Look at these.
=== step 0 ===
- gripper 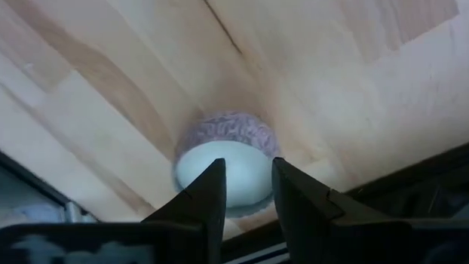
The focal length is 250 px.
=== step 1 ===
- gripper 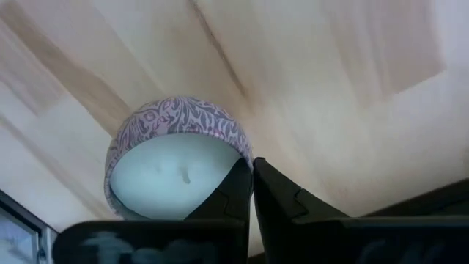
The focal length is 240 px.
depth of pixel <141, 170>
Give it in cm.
around 10.5 cm
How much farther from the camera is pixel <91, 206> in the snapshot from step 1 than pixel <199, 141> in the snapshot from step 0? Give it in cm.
4.6 cm
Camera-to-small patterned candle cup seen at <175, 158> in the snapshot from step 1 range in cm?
around 10.6 cm
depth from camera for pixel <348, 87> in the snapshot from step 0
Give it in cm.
around 13.9 cm
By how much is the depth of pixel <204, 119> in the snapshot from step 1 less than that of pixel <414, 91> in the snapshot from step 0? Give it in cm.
4.4 cm
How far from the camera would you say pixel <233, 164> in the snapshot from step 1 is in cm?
around 10.9 cm
